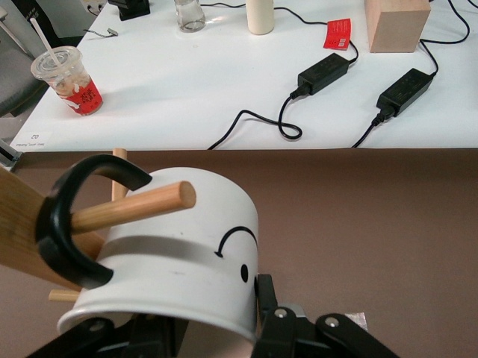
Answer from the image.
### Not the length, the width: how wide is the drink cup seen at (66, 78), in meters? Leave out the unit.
0.085

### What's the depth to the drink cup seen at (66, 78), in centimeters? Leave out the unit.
57.6

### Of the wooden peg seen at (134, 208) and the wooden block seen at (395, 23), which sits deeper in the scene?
wooden block

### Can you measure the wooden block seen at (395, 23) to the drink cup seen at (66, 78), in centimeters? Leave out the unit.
68.4

